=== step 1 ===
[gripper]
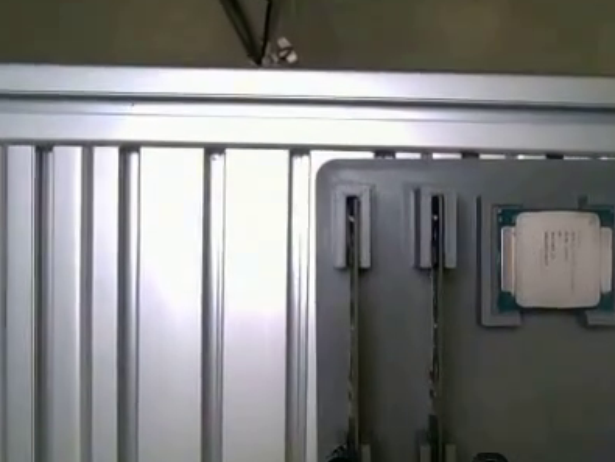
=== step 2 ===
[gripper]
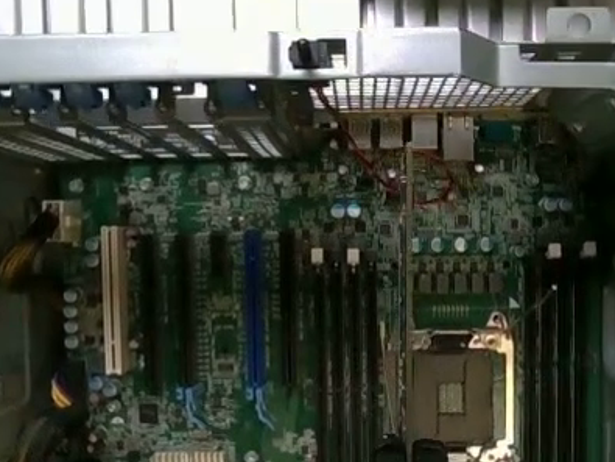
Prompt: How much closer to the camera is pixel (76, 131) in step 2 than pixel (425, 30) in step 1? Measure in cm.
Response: 88.0 cm

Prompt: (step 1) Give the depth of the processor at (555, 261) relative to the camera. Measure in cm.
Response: 25.6 cm

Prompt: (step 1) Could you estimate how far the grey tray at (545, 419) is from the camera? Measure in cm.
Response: 26.4 cm

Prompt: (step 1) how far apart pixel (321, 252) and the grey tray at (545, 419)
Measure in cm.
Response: 12.7 cm

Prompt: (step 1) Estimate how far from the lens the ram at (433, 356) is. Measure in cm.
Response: 26.5 cm

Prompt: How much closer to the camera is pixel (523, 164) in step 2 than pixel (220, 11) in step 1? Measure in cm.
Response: 83.3 cm

